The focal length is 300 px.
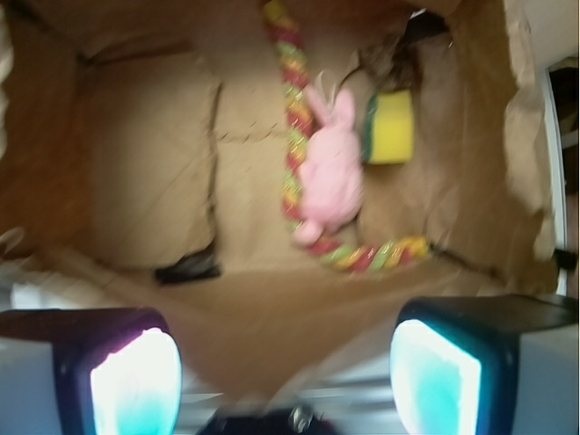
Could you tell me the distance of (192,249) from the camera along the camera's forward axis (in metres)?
0.221

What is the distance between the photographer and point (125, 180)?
0.722ft

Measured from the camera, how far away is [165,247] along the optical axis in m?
0.220

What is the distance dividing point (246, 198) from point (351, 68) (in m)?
0.125

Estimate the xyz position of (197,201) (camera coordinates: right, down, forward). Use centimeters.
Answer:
(-5.8, -1.5, 22.2)

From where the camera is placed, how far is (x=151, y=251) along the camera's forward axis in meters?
0.220

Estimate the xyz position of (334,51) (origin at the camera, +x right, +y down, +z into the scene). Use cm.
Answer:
(4.4, -12.8, 21.8)

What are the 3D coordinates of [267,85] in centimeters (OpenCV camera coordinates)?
(-0.6, -10.3, 22.4)

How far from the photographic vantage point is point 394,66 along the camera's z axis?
0.215m

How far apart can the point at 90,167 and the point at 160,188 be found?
54 mm

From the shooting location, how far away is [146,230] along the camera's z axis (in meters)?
0.220

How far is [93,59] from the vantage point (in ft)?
0.677

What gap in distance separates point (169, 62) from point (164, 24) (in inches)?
1.04

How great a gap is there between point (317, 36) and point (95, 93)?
17.1 centimetres

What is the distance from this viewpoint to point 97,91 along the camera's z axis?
0.214 m

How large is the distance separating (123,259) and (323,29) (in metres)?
0.226

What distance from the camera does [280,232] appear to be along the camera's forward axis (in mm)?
227

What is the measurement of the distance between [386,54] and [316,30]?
5.5cm
